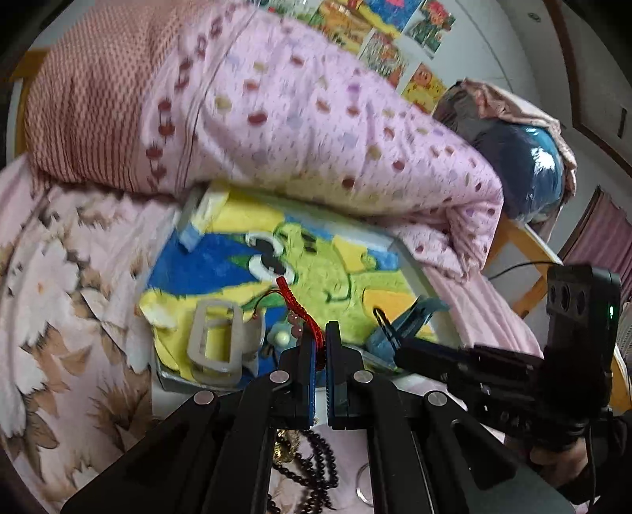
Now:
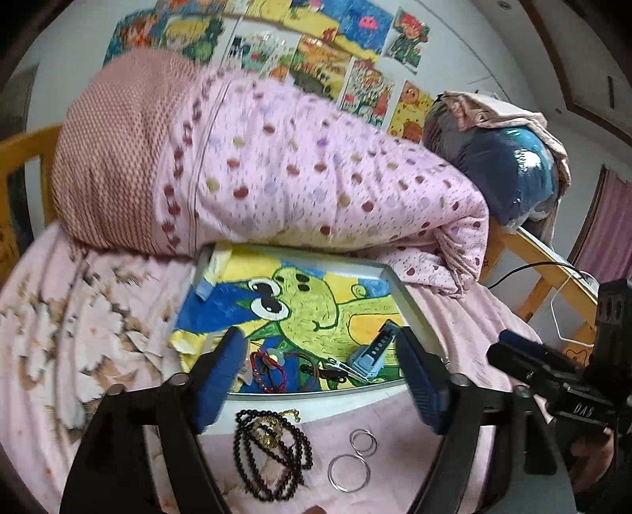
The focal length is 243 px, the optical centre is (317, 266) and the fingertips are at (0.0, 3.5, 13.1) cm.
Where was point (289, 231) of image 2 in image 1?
[307, 176]
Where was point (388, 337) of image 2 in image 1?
[421, 318]
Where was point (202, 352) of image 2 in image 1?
[191, 326]
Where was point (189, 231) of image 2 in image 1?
[181, 158]
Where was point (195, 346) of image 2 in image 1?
[175, 315]
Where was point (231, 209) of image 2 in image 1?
[241, 137]
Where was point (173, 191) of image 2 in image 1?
[170, 106]
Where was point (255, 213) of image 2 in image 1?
[271, 146]
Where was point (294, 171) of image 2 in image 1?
[325, 107]
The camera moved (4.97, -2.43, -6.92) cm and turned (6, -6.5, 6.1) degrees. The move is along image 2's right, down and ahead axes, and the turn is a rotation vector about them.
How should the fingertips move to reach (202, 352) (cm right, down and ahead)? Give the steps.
In image 1: (191, 326)
Lens distortion: too large to triangulate
Depth by eye ~ 21.4 cm
Right of the camera ~ -11.5 cm
Down from the camera ~ 8.6 cm
From the fingertips = (right, down, depth) - fingertips = (-11.5, 8.6, 21.4) - (0.0, 3.5, 13.1) = (-11.5, 5.1, 8.3) cm
Between the fingers? no
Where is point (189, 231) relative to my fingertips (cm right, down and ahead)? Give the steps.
In image 1: (181, 158)
Lens distortion: too large to triangulate
Depth by eye ~ 29.8 cm
Right of the camera ~ -17.5 cm
Down from the camera ~ -4.9 cm
From the fingertips = (right, down, depth) - fingertips = (-17.5, -4.9, 29.8) - (0.0, 3.5, 13.1) = (-17.5, -8.4, 16.7) cm
Between the fingers? no
